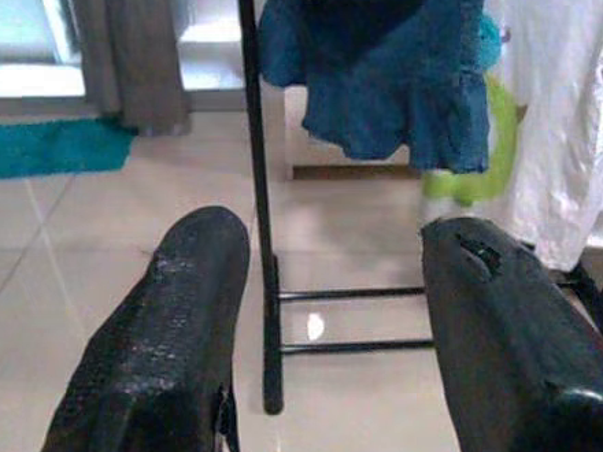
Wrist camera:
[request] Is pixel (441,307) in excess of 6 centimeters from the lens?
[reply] yep
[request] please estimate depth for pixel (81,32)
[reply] roughly 144.3 centimeters
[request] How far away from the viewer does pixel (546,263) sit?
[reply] roughly 92.0 centimeters
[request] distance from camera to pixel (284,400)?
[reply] roughly 97.4 centimeters
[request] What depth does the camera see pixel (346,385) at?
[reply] roughly 99.5 centimeters
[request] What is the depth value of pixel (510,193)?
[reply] roughly 88.6 centimeters
